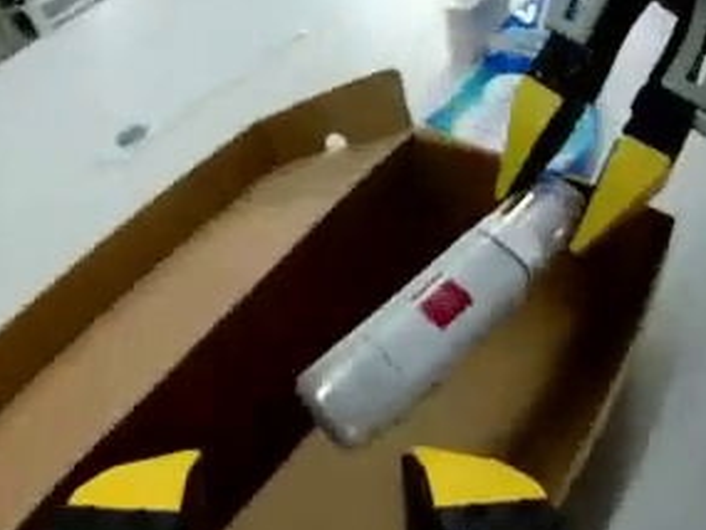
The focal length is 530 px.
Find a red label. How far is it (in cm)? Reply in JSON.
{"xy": [449, 300], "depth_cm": 16.3}
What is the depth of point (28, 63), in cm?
83.8
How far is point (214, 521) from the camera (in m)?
0.24
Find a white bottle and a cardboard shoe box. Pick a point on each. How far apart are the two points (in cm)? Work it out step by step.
White bottle: pixel (400, 352), depth ≈ 15.6 cm
Cardboard shoe box: pixel (174, 340), depth ≈ 23.5 cm
Offset across the image ≈ 9.2 cm
Depth offset = 23.5 − 15.6 = 7.9 cm
Straight-line distance = √(offset across the image² + depth offset²) = √(9.2² + 7.9²) = 12.1 cm
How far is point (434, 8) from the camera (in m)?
0.62
